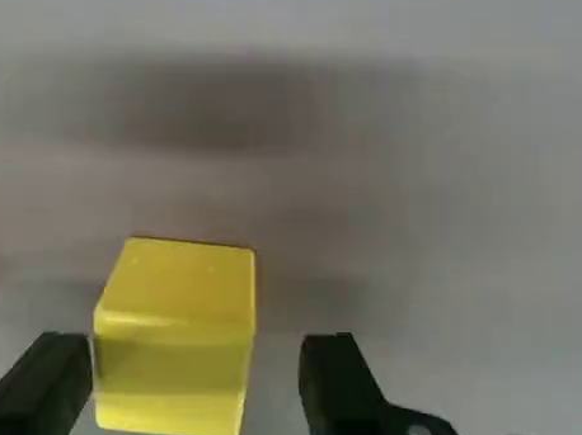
the yellow cube_width:
4.7 cm
the yellow cube range from camera:
14.8 cm
